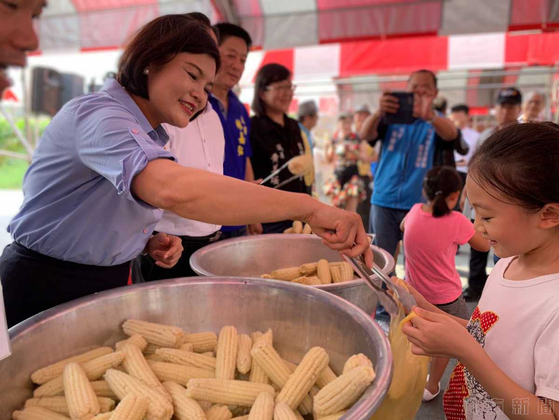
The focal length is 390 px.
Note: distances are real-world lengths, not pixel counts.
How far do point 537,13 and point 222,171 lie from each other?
3.59 meters

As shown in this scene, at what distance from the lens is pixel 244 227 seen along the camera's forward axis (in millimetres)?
2229

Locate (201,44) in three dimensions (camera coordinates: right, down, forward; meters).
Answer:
(-0.22, -0.47, 1.09)

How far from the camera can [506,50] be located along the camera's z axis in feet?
13.9

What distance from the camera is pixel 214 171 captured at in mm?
1793

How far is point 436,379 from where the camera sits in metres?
1.99

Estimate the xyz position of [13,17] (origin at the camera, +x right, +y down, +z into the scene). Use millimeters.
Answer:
(-224, -162, 324)

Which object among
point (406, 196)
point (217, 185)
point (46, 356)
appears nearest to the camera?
point (217, 185)

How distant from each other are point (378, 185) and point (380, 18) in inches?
81.2

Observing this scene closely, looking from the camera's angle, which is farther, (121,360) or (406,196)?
(406,196)

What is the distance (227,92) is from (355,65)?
267cm

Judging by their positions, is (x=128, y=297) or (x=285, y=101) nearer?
(x=128, y=297)

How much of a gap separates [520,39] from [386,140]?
2663mm

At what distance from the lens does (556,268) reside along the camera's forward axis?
92cm

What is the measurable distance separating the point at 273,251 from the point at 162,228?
0.55m

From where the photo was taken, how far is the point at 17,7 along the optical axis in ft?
1.05

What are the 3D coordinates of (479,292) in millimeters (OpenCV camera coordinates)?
(1823, 755, 3516)

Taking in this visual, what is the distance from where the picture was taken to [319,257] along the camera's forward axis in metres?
1.93

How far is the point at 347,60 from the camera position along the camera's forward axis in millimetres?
4516

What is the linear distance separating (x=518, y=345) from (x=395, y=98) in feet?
6.28

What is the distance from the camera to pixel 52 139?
3.46 feet

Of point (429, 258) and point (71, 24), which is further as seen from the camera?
point (71, 24)

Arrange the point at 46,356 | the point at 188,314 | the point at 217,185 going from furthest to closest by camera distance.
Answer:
the point at 188,314
the point at 46,356
the point at 217,185
